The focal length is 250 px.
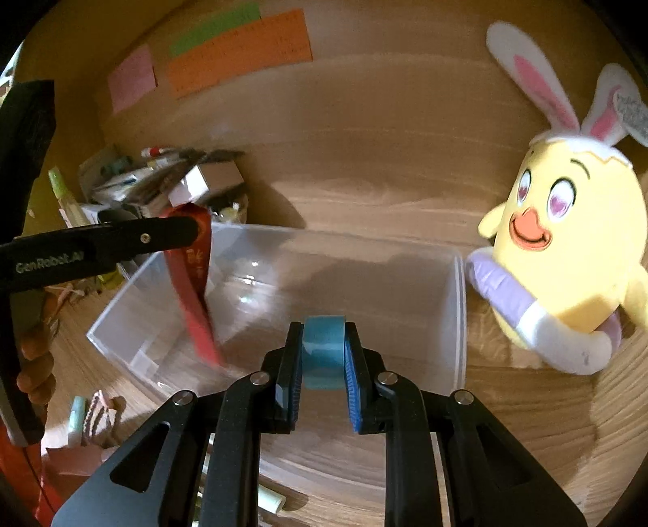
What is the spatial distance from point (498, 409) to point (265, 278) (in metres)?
0.25

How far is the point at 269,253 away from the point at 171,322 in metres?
0.13

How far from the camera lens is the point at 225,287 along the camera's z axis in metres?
0.27

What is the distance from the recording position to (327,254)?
19.9cm

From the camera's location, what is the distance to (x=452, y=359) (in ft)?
0.37

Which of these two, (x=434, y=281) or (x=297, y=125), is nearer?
(x=434, y=281)

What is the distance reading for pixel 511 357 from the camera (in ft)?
0.52

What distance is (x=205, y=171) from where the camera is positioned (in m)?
0.25

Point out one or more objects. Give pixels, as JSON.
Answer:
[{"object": "clear plastic bin", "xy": [459, 324]}, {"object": "yellow chick plush", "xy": [567, 259]}]

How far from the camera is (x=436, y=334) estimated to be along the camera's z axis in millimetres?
185

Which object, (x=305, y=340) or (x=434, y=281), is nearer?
(x=305, y=340)

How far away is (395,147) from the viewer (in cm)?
22.4

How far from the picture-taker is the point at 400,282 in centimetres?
19.2

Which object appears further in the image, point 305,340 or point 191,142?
point 191,142

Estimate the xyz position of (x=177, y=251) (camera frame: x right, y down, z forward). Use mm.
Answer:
(-88, -11, 137)

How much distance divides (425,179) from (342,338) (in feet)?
0.68

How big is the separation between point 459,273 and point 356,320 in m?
0.10

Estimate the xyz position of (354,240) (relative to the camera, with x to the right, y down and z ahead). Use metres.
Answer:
(0.025, -0.021, 0.180)
